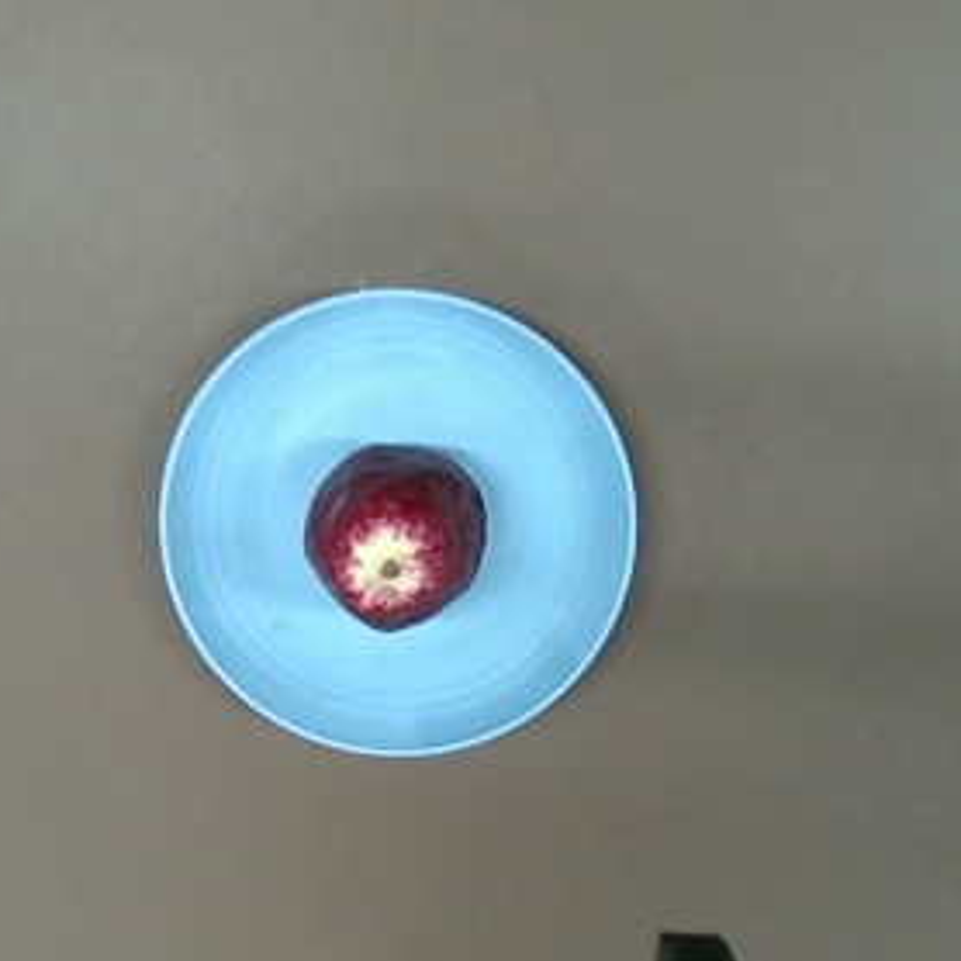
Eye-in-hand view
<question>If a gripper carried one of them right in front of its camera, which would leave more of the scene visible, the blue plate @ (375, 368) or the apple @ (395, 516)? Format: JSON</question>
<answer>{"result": "the apple"}</answer>
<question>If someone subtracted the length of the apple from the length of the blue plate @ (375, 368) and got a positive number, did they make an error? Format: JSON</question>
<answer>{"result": "no"}</answer>
